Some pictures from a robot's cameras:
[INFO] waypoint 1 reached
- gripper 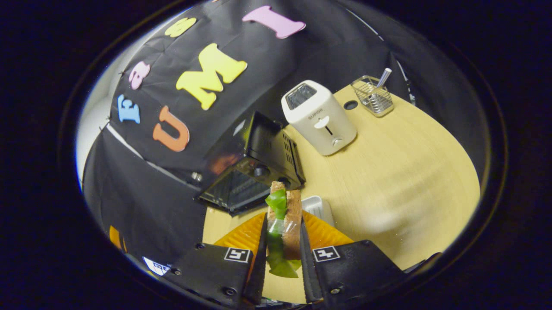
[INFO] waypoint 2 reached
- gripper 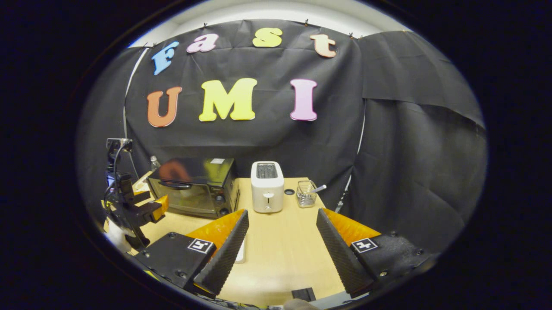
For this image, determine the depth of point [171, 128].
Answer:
67.5 centimeters
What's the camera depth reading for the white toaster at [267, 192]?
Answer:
51.4 centimeters
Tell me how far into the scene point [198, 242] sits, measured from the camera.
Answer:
6.4 centimeters
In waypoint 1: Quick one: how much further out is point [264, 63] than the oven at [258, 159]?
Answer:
21.7 centimeters
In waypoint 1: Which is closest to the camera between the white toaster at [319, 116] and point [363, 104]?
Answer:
the white toaster at [319, 116]
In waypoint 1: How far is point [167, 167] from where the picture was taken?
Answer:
86.9 centimeters
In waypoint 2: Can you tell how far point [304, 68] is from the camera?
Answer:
68.0 centimeters
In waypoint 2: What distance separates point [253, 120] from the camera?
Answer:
77.6 centimeters
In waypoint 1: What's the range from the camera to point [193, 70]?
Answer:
47.5 centimeters
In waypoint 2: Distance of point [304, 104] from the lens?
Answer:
76.1 centimeters
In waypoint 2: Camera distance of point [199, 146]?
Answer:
75.3 centimeters
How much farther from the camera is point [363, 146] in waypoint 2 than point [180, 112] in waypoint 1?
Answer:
18.9 centimeters
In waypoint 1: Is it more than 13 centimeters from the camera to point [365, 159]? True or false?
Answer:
true
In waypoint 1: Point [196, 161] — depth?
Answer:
89.3 centimeters
